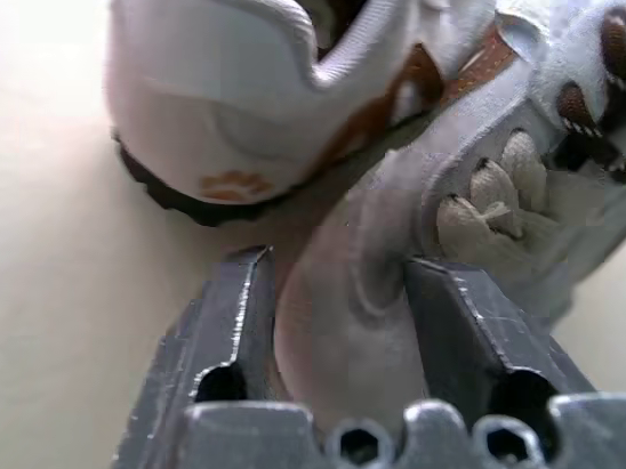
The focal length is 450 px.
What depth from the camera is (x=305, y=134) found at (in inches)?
3.98

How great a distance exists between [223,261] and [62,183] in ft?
0.25

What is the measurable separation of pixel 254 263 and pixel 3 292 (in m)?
0.08

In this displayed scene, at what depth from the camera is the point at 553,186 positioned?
106 mm

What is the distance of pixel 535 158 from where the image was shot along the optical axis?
0.10 m

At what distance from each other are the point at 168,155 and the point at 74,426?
0.08 m

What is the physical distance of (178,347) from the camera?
6.5 cm

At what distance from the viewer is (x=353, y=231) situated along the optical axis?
0.10 meters

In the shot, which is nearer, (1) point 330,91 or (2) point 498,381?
(2) point 498,381

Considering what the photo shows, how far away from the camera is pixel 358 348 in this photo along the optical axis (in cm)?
10.3

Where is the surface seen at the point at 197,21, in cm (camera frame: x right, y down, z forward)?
(-1.9, -3.5, 7.5)

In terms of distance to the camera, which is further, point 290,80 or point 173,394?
point 290,80

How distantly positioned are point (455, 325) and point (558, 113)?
60 mm

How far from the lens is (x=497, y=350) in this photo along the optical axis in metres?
0.06

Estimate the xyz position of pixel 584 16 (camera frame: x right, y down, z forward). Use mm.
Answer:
(60, -49, 101)

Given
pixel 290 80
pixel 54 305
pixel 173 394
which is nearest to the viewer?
pixel 173 394

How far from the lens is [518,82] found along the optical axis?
10.5 centimetres

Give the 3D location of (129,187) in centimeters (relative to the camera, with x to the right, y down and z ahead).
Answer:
(-5.7, -1.5, 14.0)

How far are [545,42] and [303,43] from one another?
62 millimetres

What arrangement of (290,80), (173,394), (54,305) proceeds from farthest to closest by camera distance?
(54,305) → (290,80) → (173,394)

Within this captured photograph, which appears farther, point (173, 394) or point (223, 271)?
point (223, 271)

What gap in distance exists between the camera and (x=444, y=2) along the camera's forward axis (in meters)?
0.11

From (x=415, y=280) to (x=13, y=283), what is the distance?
0.11 metres
